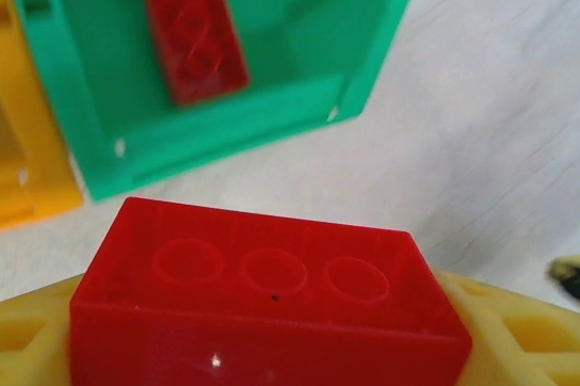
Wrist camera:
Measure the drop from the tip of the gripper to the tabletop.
The tips are 108 millimeters up.

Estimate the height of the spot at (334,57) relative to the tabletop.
It's 36 millimeters up.

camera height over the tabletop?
It's 195 millimeters up.

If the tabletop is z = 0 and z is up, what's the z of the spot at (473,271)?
It's 0 millimeters up.

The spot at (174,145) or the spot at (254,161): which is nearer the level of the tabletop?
It's the spot at (254,161).

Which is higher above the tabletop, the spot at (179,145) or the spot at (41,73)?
It's the spot at (41,73).

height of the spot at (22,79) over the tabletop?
Its height is 78 millimeters.

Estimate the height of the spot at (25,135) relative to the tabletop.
It's 64 millimeters up.

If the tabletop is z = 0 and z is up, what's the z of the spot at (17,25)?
Its height is 79 millimeters.

